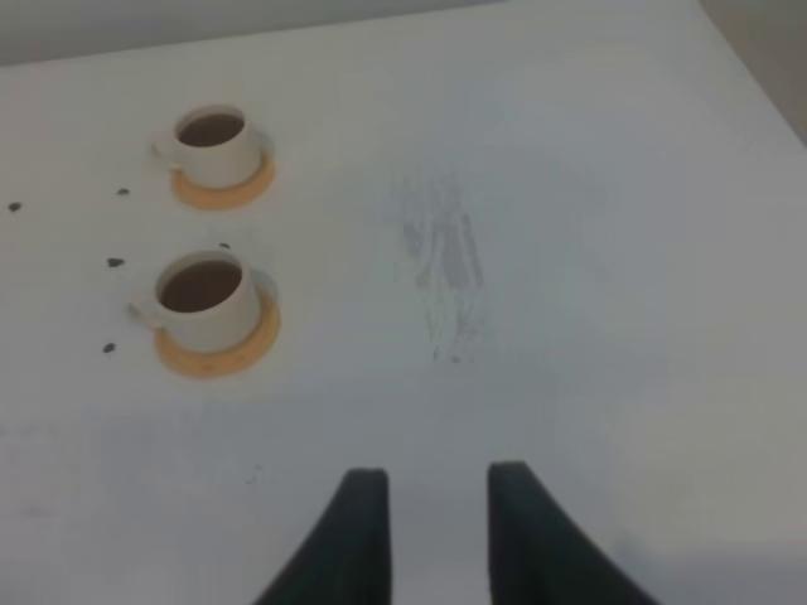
Question: Distance from the jaw tips to the handle at pixel [164, 150] along the approach axis? Roughly is fine.
Answer: 41 cm from the fingertips.

Question: Check: the coaster at pixel [233, 359] lies to the left of the end effector? True or false?
Answer: true

Question: Depth to the cup at pixel [214, 144], please. Roughly is fine.
Answer: Approximately 52 cm.

Question: Where's the cup at pixel [214, 144] relative to the claw, left or right?
Answer: That's left.

Question: Measure the sideways offset of the handle at pixel [164, 150] from the jaws. Roughly is fine.
Answer: 16 cm left, roughly.

Question: distance camera the coaster at pixel [233, 359]
Roughly is fine.
Answer: That's 42 cm.

